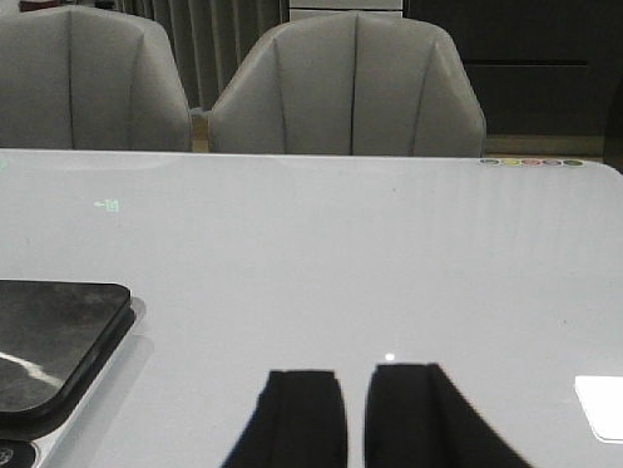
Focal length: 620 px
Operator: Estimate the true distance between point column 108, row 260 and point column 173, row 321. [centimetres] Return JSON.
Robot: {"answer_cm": 13.7}
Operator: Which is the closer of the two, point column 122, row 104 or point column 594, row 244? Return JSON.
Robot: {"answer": "point column 594, row 244"}
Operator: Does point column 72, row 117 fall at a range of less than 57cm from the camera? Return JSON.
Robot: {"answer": false}
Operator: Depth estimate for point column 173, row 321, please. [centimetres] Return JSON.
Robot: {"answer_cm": 48.8}
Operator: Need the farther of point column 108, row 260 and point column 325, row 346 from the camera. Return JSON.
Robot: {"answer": "point column 108, row 260"}
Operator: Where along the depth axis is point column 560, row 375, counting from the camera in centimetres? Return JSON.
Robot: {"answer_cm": 41.8}
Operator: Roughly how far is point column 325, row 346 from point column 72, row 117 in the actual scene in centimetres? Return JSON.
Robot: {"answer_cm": 92.9}
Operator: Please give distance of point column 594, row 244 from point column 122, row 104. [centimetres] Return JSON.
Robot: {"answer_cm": 87.0}
